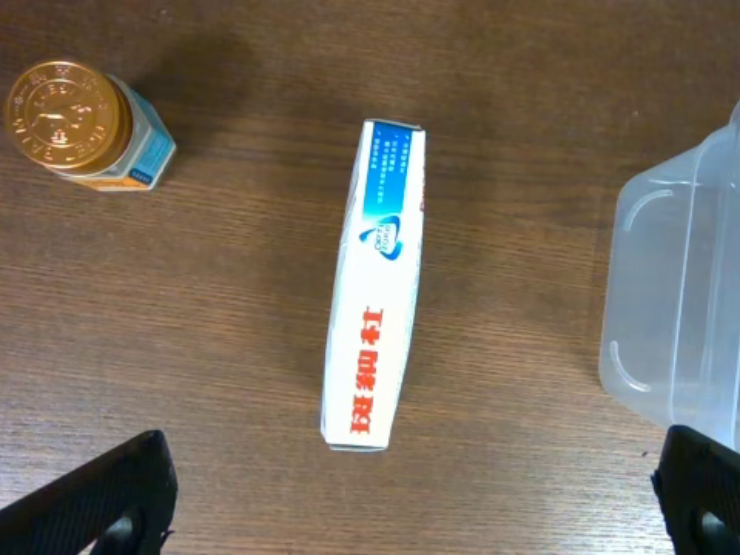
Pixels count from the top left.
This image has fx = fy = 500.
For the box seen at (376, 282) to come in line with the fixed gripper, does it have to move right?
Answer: yes
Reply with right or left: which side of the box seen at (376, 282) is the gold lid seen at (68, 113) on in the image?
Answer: left
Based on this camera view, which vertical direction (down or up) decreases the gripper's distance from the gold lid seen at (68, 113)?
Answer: up
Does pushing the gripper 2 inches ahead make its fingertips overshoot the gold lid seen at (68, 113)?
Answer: no
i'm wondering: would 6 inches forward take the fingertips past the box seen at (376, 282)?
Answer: yes
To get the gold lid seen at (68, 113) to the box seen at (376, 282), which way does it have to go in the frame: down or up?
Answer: down
